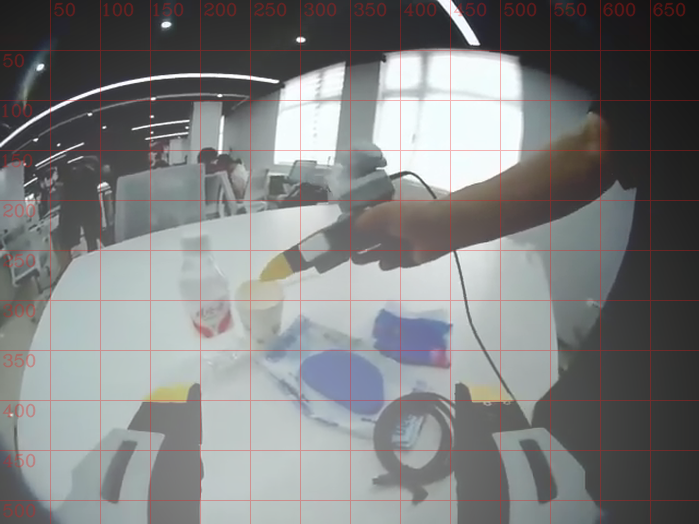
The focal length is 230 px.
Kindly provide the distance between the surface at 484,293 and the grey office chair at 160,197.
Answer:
125.2 cm
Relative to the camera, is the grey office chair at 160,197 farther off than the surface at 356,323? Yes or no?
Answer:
yes
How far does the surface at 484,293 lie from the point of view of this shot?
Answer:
51.3 cm
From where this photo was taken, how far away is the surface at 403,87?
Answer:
207.9 cm
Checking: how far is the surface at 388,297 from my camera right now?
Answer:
45.9 cm
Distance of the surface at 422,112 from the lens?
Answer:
207.5 cm
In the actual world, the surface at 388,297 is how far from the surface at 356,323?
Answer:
11.2 cm
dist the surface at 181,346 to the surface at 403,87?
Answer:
323.2 cm
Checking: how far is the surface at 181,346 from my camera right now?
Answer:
28.1 cm
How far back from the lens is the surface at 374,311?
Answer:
41.4 cm
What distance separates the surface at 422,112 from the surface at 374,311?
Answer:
274.9 cm
